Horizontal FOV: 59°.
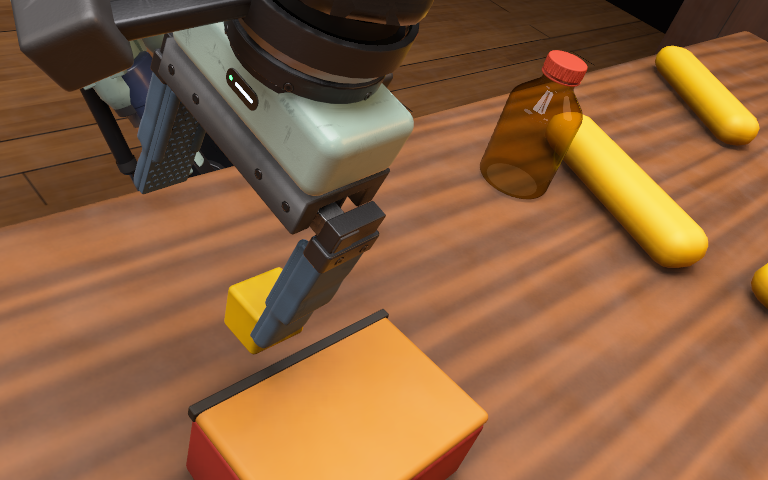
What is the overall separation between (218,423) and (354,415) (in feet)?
0.222

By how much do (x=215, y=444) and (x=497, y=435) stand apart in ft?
0.623

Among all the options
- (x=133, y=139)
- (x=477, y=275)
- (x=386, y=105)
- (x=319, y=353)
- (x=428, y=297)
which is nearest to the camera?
(x=386, y=105)

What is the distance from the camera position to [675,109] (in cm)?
91.4

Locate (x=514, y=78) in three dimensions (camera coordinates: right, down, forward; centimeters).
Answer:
(52.2, -64.6, 271.7)

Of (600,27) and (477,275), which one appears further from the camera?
(600,27)

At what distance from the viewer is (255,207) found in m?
0.534

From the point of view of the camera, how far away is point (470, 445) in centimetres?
37.8

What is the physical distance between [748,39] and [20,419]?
1.340 m

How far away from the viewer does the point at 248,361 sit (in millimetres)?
423

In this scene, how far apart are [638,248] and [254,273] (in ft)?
1.195

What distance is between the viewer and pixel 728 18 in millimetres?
2158

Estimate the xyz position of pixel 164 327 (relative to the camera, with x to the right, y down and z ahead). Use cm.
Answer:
(-13.7, 5.5, 42.5)

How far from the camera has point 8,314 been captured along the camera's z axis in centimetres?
40.3

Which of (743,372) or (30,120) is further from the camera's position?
(30,120)

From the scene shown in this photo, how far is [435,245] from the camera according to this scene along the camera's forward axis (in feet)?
1.831

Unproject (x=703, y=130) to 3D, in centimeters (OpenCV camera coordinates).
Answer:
(41.7, -14.3, 88.5)

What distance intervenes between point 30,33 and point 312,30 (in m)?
0.081

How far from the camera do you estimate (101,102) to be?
0.973 meters

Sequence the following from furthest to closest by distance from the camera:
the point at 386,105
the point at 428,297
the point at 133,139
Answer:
the point at 133,139
the point at 428,297
the point at 386,105

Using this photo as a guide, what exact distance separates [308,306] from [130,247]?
0.712ft

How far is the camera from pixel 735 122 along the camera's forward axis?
33.17 inches

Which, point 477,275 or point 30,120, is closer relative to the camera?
point 477,275
